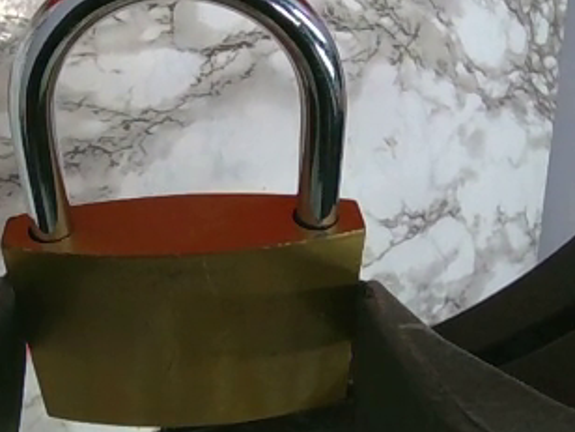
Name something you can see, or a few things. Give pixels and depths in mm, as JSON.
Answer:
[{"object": "brass padlock", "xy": [185, 331], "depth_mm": 137}]

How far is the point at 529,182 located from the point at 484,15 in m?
0.165

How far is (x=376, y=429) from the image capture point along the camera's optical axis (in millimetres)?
123

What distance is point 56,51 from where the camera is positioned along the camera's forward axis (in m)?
0.116

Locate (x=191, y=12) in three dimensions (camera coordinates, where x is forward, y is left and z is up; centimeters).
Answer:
(31.9, 4.3, 9.0)

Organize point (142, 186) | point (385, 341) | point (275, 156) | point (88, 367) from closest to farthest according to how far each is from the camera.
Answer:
point (385, 341)
point (88, 367)
point (142, 186)
point (275, 156)

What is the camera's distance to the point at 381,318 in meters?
0.122

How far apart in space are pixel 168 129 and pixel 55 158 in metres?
0.199

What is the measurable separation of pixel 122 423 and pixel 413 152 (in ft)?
1.181

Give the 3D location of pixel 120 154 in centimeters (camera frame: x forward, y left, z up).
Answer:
(30.2, 7.0, 2.6)

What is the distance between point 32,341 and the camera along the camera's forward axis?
5.40 inches

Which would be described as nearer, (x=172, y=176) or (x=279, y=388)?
(x=279, y=388)

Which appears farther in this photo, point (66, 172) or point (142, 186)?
point (142, 186)

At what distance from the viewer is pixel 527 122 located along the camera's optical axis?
60.2 centimetres

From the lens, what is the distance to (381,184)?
45.6 centimetres

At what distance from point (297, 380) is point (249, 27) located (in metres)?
0.235

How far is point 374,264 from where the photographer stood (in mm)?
465

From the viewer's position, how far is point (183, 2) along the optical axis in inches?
12.41
